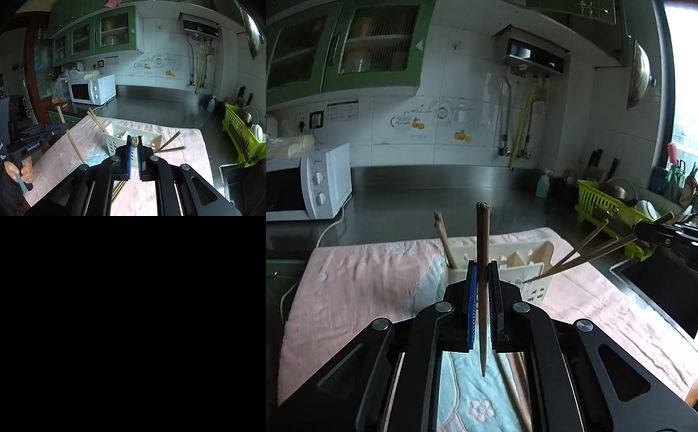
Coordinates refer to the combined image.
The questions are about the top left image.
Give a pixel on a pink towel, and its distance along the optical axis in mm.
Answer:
(186,159), 368 mm

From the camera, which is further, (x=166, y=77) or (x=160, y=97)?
(x=160, y=97)

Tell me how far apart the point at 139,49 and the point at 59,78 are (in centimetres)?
103.0

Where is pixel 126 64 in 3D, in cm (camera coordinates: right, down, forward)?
(-7.2, -52.7, 102.5)

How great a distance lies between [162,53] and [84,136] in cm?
98.7

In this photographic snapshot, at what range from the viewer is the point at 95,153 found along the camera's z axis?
418 mm

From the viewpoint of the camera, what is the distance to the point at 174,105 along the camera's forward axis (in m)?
0.904

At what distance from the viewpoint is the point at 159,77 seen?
99.3 centimetres

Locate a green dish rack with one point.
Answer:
[239,133]

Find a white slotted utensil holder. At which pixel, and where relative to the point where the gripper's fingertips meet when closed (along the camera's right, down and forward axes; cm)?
(146, 138), offset (4.7, 5.1, 21.7)

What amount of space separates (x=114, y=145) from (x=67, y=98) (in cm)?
112.3

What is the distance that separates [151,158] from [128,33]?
2.759 feet

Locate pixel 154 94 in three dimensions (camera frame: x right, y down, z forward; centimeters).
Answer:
(24.0, -19.8, 107.3)

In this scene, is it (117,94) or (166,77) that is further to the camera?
(117,94)

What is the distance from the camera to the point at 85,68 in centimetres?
107.6

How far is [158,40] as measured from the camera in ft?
2.653

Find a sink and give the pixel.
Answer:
(241, 181)

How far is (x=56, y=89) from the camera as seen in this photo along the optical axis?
0.996 metres

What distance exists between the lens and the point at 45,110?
38.41 inches

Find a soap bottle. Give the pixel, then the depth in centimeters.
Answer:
(210, 104), 76.7 centimeters

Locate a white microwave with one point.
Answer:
[93, 90]

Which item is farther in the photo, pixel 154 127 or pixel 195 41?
pixel 195 41

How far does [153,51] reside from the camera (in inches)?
34.82
